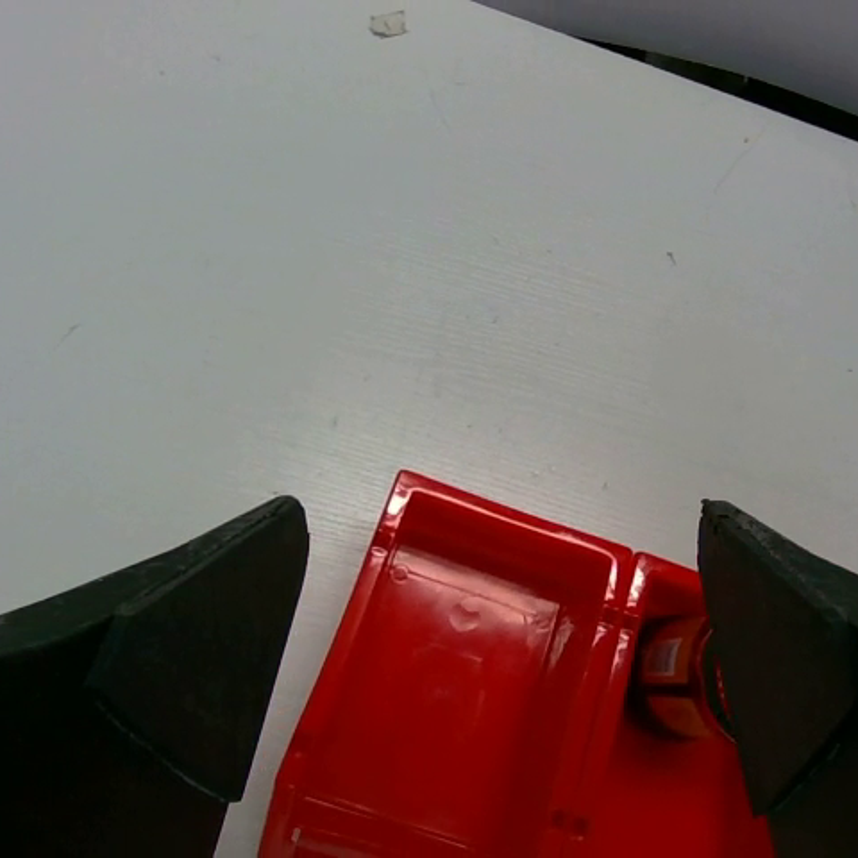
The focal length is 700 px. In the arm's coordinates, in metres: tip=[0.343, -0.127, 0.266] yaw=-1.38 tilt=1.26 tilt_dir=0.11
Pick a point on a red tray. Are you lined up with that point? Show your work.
Red tray: pixel (463, 728)
Where the gripper would land if lowered vertically: (398, 629)
Gap right in the picture ≈ 0.037 m
Gap up in the picture ≈ -0.050 m
Picture right, in the arm's axes = (cos(yaw), sin(yaw)) = (cos(-1.38), sin(-1.38)) = (0.190, -0.982)
Picture up, in the arm's axes = (-sin(yaw), cos(yaw)) = (0.982, 0.190)
Move = gap right × picture right + gap up × picture up = 0.037 × (0.190, -0.982) + (-0.050) × (0.982, 0.190) = (-0.042, -0.046) m
New position = tip + move = (0.343, -0.127) + (-0.042, -0.046) = (0.301, -0.173) m
Length of the move = √((-0.042)² + (-0.046)²) = 0.062 m
Lined up (within 0.02 m)? 0.062 ≥ 0.02, so no
